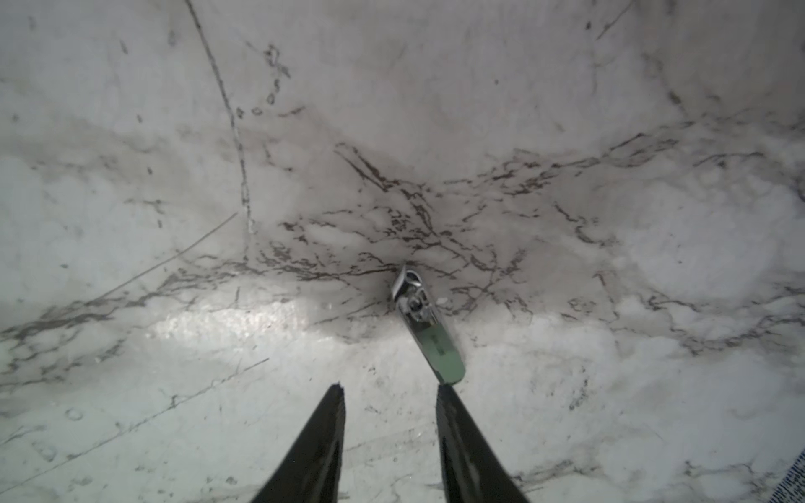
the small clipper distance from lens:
106 millimetres
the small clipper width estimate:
12 millimetres
